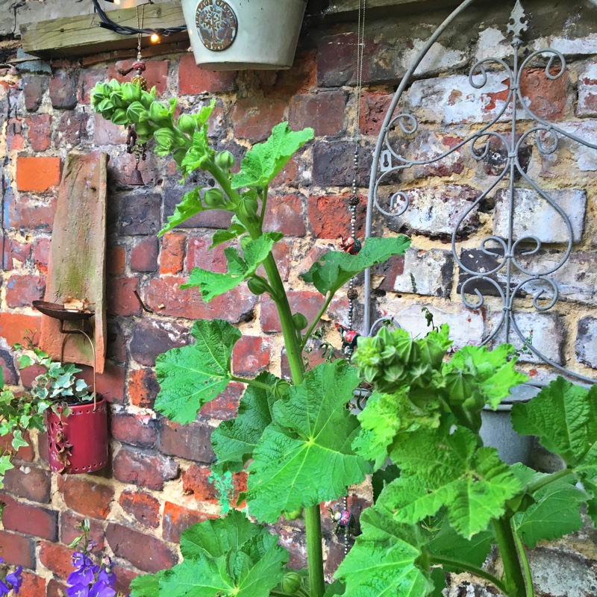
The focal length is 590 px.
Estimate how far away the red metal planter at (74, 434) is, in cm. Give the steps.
Endpoints: (77, 403), (77, 473)
True span ~ 16.5 cm
Span in pixels = 473 - 403 = 70 px
Depth = focal length * true span / span in pixels = 590 * 16.5 / 70 = 139.1 cm
